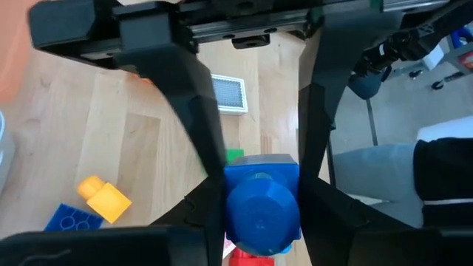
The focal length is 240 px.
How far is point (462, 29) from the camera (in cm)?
279.6
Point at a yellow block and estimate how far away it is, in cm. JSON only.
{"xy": [105, 199], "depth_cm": 27.5}
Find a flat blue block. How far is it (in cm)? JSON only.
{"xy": [70, 220], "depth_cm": 26.2}
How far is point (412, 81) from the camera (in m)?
2.996
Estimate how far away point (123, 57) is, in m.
0.096
